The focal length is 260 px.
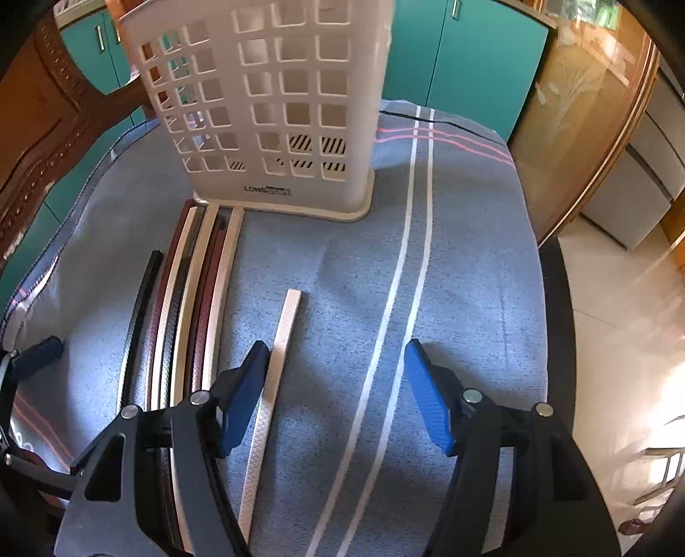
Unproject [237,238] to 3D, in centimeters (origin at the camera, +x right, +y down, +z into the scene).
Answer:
(-6.3, -2.6, 15.5)

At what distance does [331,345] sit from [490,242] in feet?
0.375

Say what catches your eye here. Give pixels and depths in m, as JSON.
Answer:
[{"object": "cloth-covered counter", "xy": [471, 279], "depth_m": 0.134}, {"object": "basket", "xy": [274, 106], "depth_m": 0.106}]

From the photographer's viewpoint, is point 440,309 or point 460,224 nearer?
point 440,309

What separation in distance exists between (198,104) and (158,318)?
0.122 metres

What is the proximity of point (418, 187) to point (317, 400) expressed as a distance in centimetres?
14.7

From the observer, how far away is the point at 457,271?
0.137 metres

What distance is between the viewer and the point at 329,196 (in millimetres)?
153

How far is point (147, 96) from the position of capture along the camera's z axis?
186 millimetres

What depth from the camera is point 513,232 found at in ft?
0.484

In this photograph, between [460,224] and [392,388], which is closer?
[392,388]

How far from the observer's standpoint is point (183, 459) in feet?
0.154

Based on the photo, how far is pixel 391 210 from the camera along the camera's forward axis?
0.163 meters

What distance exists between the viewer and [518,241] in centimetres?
14.4

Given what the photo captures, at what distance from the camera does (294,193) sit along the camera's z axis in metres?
0.155

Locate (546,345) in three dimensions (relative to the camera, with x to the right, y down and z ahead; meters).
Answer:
(0.116, 0.037, 0.110)

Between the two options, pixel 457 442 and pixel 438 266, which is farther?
pixel 438 266

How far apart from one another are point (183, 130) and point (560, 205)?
86.1 centimetres
